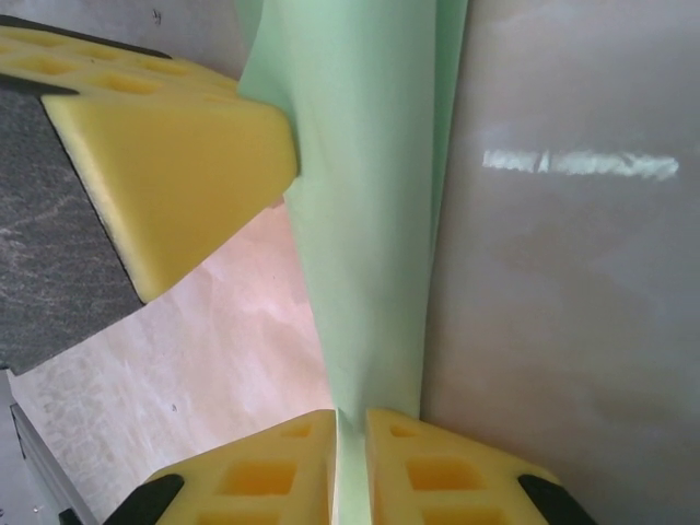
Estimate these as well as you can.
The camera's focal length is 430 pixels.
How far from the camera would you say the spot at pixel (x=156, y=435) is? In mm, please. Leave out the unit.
194
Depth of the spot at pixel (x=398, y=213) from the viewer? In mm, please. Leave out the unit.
73
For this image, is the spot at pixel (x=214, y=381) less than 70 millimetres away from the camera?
Nope.
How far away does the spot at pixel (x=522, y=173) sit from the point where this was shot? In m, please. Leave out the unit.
0.064
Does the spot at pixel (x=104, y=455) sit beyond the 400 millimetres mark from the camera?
Nope.
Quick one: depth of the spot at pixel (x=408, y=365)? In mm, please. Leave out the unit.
84
